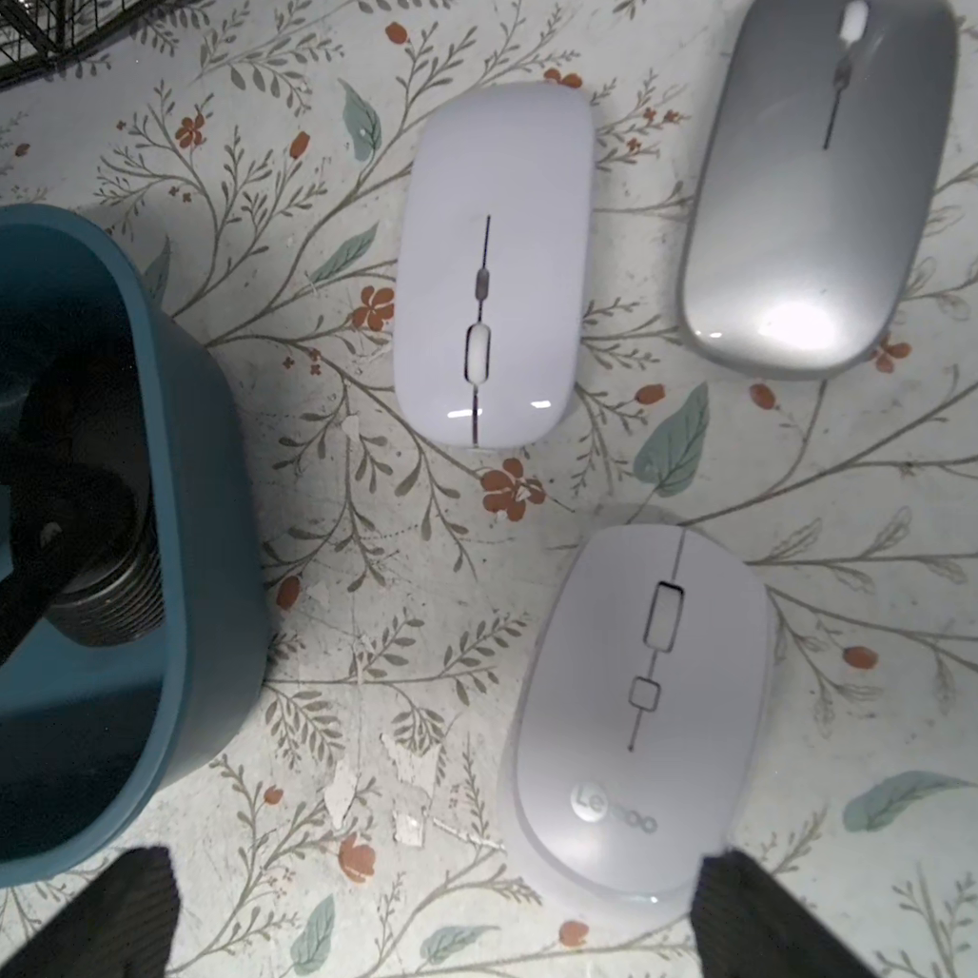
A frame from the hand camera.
[request] Please estimate the real-world length of the white mouse at (502, 171), taking its longest visible dimension. Answer in cm. Format: JSON
[reply] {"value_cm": 11.0}
[request] Tell me if the white mouse at (502, 171) is wider than 3 centimetres. Format: JSON
[reply] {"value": true}
